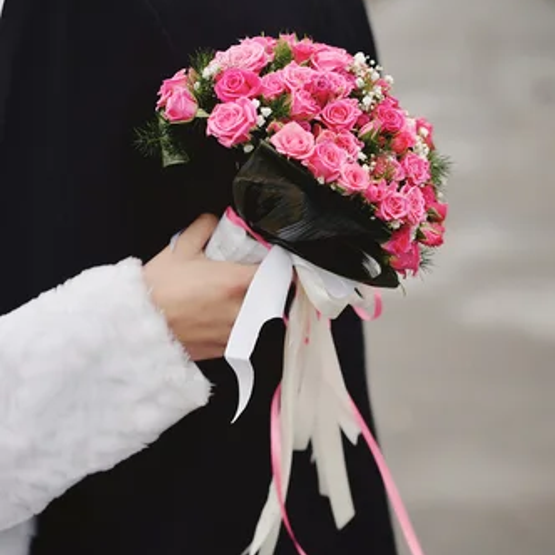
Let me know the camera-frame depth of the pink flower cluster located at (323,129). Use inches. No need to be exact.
It's about 49 in away.
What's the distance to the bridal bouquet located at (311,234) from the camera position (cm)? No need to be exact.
Its depth is about 123 cm.
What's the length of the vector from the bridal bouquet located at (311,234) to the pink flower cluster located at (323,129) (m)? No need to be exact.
Roughly 0.07 m in a straight line.
